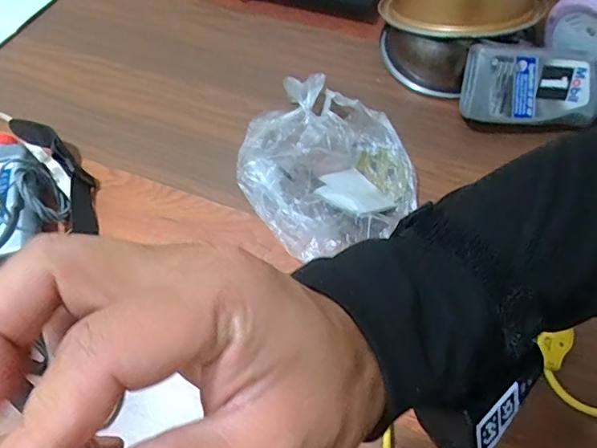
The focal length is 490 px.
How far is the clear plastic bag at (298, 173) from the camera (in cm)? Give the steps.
Edge pixels: (284, 79), (400, 220)
True size ≈ 26.1 cm
Size in the image = √((400 - 284)² + (220 - 79)²) = 183 px
Depth = focal length · true size / size in the image = 490 · 26.1 / 183 = 69.9 cm
